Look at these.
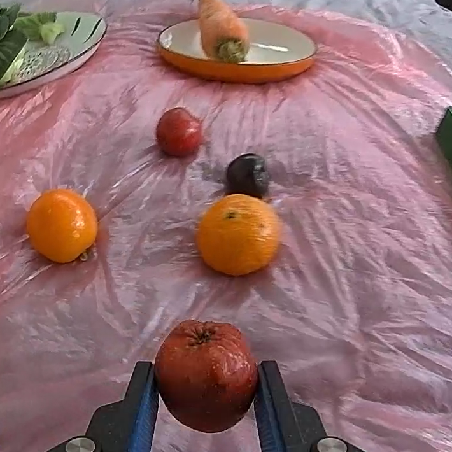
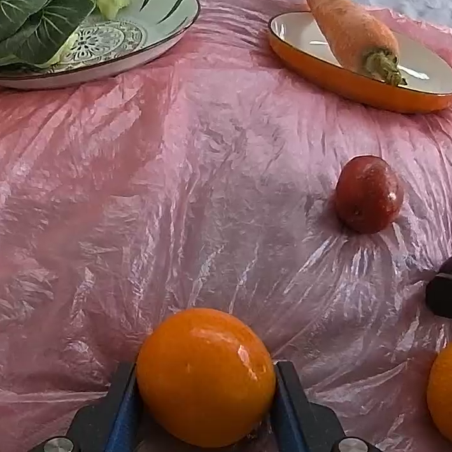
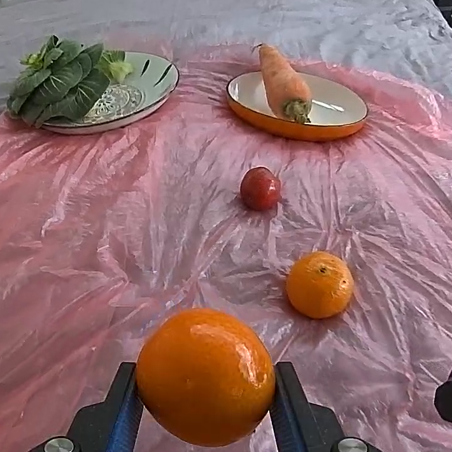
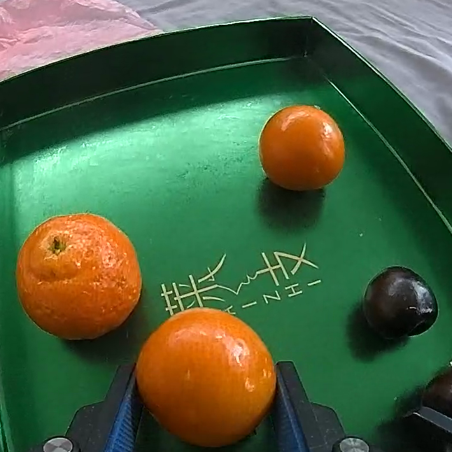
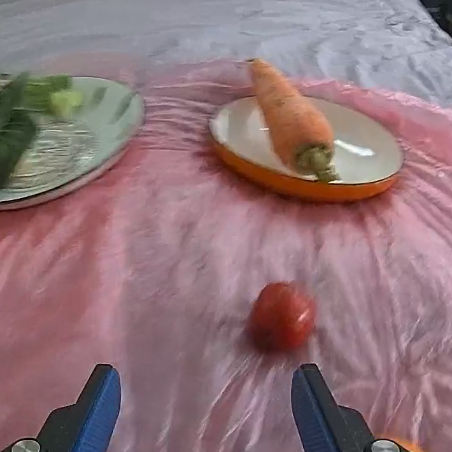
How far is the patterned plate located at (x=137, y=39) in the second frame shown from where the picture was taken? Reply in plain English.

The patterned plate located at (x=137, y=39) in the second frame shown sits 10.9 inches from the camera.

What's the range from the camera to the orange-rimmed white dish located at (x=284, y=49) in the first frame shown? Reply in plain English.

Seen from the camera, the orange-rimmed white dish located at (x=284, y=49) in the first frame shown lies at a depth of 14.8 inches.

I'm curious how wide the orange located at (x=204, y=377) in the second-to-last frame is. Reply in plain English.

The physical width of the orange located at (x=204, y=377) in the second-to-last frame comes out to 1.6 inches.

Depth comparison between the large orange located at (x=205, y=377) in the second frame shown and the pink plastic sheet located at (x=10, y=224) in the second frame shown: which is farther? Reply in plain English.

Between the large orange located at (x=205, y=377) in the second frame shown and the pink plastic sheet located at (x=10, y=224) in the second frame shown, the object deeper in the scene is the pink plastic sheet.

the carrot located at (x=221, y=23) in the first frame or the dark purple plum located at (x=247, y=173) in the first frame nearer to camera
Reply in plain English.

Of the two, the carrot located at (x=221, y=23) in the first frame and the dark purple plum located at (x=247, y=173) in the first frame, the one nearest the camera is the dark purple plum.

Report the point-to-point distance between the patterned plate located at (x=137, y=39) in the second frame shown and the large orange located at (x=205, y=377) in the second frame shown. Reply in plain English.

The real-world distance between the patterned plate located at (x=137, y=39) in the second frame shown and the large orange located at (x=205, y=377) in the second frame shown is approximately 11.3 inches.

